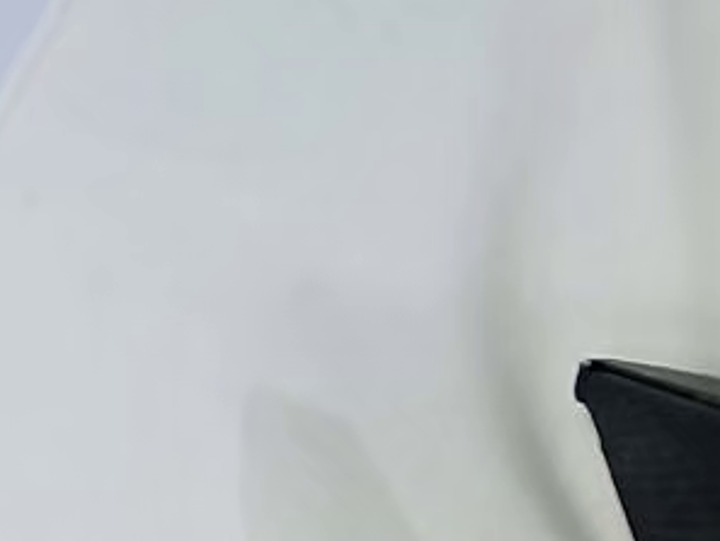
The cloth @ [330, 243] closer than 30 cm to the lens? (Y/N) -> Y
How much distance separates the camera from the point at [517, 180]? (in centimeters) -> Roughly 14.4 cm from the viewpoint.
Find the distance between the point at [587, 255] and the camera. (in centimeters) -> Approximately 12.8 cm.
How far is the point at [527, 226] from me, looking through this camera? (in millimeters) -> It's 138 mm away.
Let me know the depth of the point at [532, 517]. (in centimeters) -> About 11.0 cm.
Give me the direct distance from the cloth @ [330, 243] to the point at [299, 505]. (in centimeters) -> It's about 6.0 cm.
